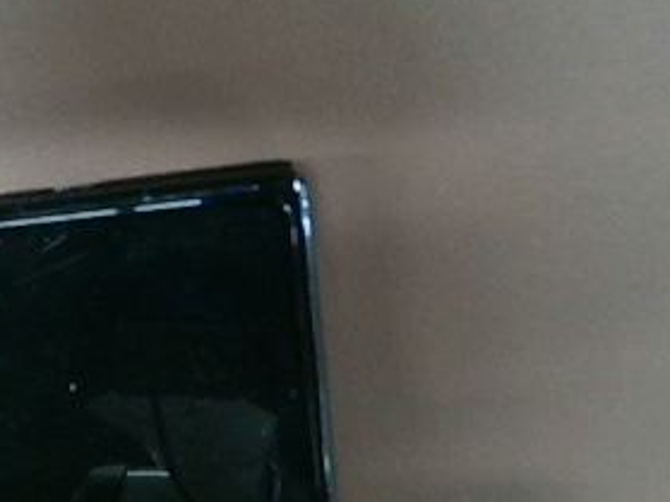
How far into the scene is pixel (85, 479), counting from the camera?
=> Its depth is about 14.6 centimetres.
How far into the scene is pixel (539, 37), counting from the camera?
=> Its depth is about 14.2 centimetres.
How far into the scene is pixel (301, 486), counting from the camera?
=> Its depth is about 15.0 centimetres.
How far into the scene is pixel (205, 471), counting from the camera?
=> Its depth is about 14.8 centimetres.
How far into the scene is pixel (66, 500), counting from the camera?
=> Its depth is about 14.7 centimetres.
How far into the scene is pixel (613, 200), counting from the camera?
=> Its depth is about 15.2 centimetres.
